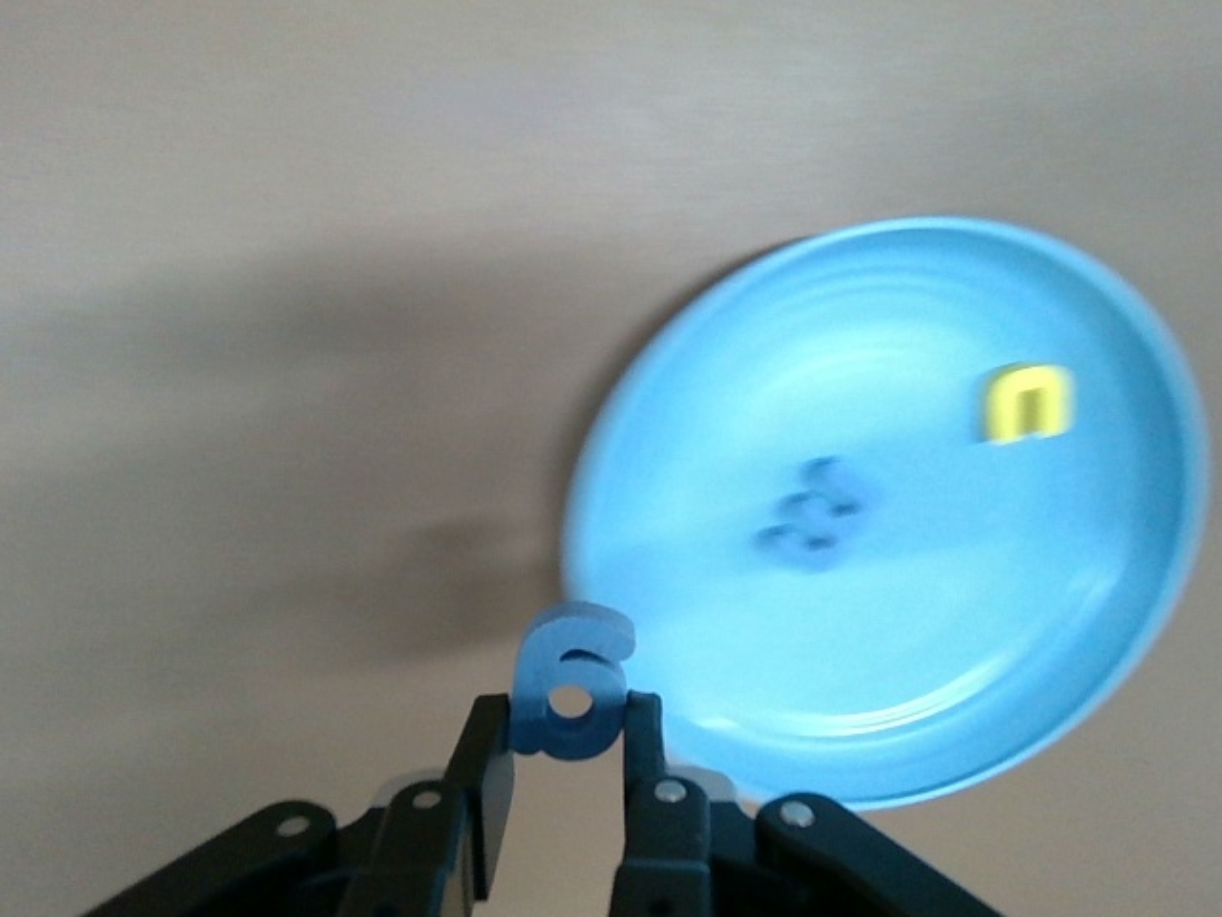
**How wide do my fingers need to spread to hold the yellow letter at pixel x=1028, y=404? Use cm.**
2.8 centimeters

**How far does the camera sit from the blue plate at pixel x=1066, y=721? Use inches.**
9.8 inches

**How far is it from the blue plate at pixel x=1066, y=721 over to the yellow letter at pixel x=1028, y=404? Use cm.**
11.0 centimeters

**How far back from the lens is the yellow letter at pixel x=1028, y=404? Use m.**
0.233 meters

